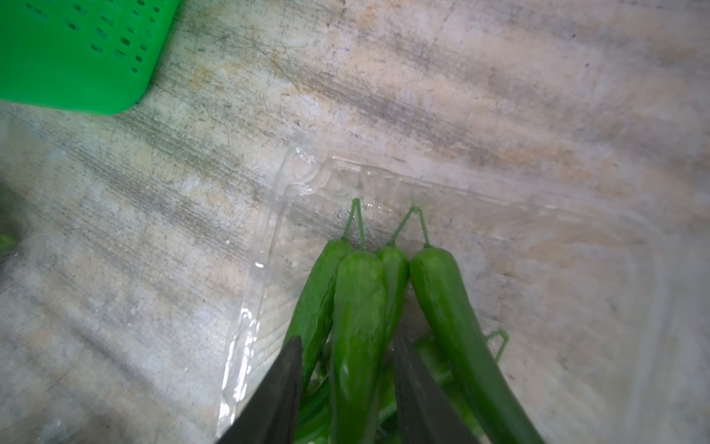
<question>Does the green basket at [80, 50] lie on the left-hand or right-hand side of the gripper?</question>
<answer>left</answer>
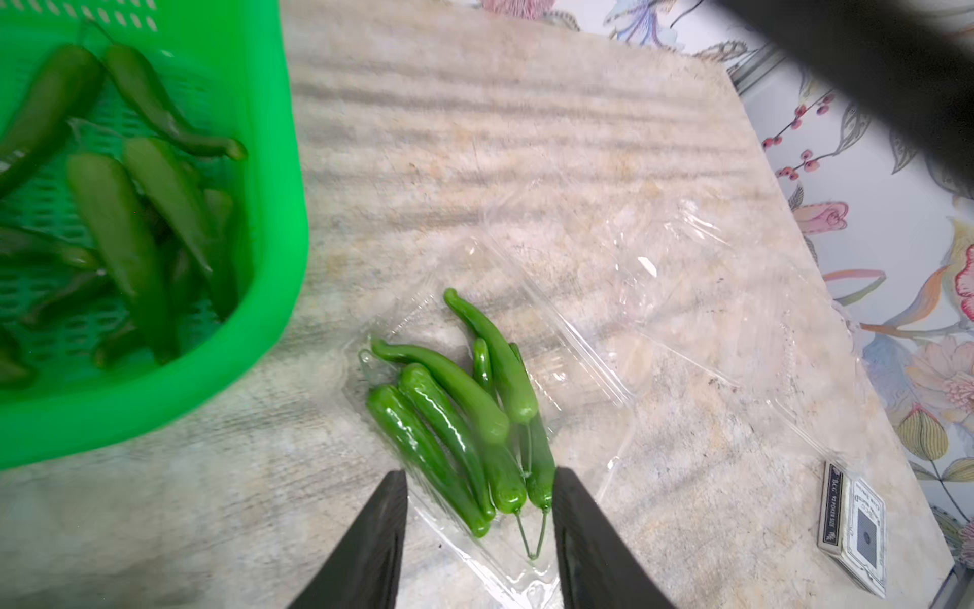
<question>Does the topmost glossy small green pepper at [512, 381] lie on the left-hand or right-hand side of the gripper?</question>
<answer>right</answer>
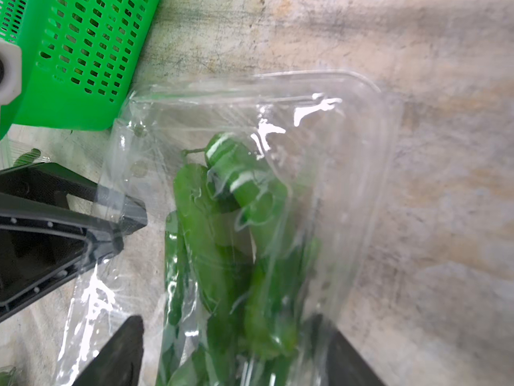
<question>Does the green basket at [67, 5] lie on the left-hand or right-hand side of the gripper?</question>
<answer>left</answer>
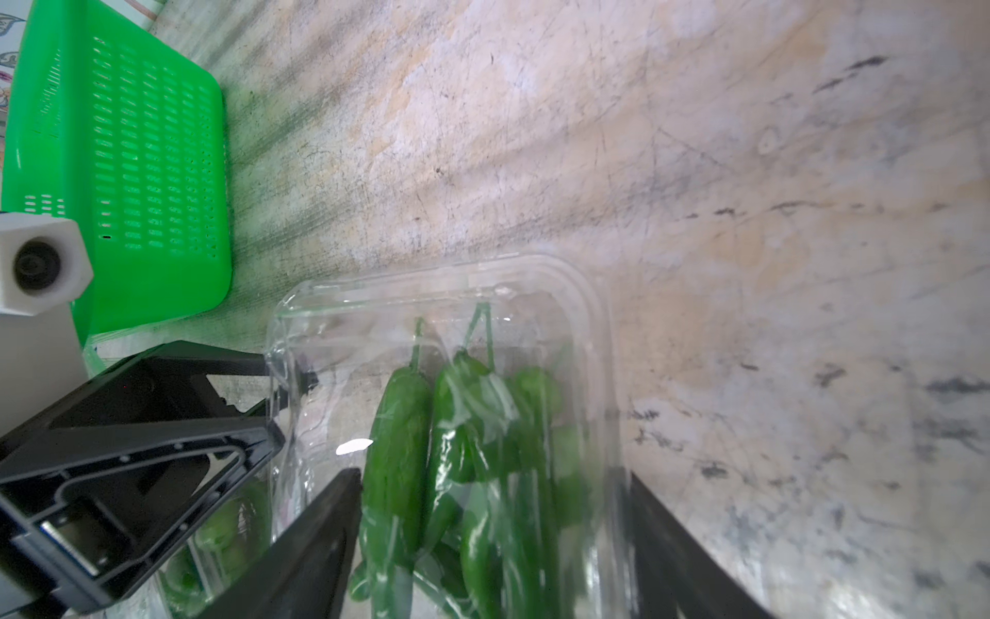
<question>Does the green basket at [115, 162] lie on the left-hand or right-hand side of the gripper?</question>
<answer>left</answer>
